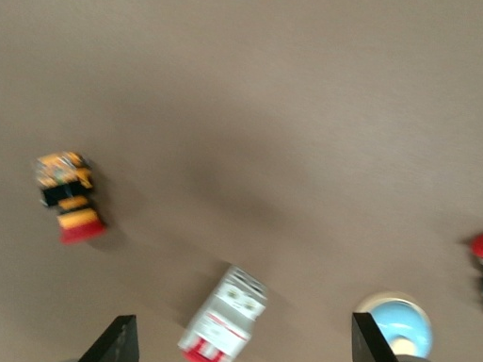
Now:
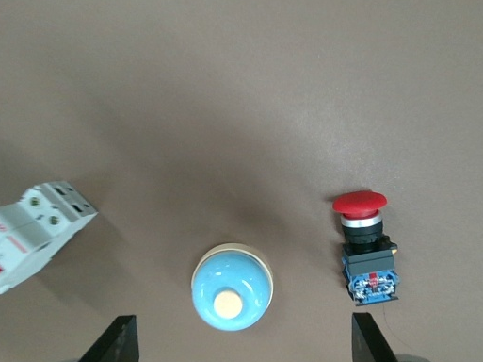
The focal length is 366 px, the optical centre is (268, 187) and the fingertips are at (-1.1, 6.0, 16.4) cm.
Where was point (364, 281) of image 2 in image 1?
out of view
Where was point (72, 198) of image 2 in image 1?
[249, 281]
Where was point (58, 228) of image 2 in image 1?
[255, 312]
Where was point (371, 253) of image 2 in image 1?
out of view
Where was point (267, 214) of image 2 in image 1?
[408, 262]
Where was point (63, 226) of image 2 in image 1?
[258, 310]
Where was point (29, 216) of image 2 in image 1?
[232, 307]
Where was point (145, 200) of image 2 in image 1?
[303, 270]
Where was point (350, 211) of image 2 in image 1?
out of view
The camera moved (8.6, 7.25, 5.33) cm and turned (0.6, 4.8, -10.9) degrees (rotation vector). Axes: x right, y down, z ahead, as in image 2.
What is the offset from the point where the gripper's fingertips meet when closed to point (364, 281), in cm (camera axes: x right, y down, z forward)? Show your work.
Same point in image 1: out of view, so can't triangulate
Depth by eye ~ 26.1 cm
Right of the camera = (x - centre x) * depth / focal length = (364 - 268) * 26.1 / 366 = 6.8 cm
Down from the camera = (y - centre y) * depth / focal length = (281 - 187) * 26.1 / 366 = 6.7 cm
Offset = (right, down, depth) - fingertips = (6.8, 6.7, 26.1) - (-1.1, 6.0, 16.4) = (7.9, 0.7, 9.7) cm
Would closing now pinch that exact spot? no
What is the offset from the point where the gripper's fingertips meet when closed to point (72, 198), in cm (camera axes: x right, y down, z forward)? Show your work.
Same point in image 1: (249, 281)
Lens distortion: small
Corrected for the turn = (249, 281) rotated by (-0.6, -4.8, 10.9) degrees = (200, 278)
Disparity in x = 200 - 72 = 128 px
Pixels from centre = 200 - 268 = -68 px
Depth = (focal length * move right - pixels from centre * move ahead) / disparity = (366 * 8.6 - (-68) * 5.33) / 128 = (3147.6 - (-362.44)) / 128 = 3510.04 / 128 = 27.4 cm
Right of the camera ~ -14.9 cm
Down from the camera ~ 0.9 cm
Offset = (right, down, depth) - fingertips = (-14.9, 0.9, 27.4) - (-1.1, 6.0, 16.4) = (-13.8, -5.1, 11.0) cm
Would closing now pinch that exact spot? no
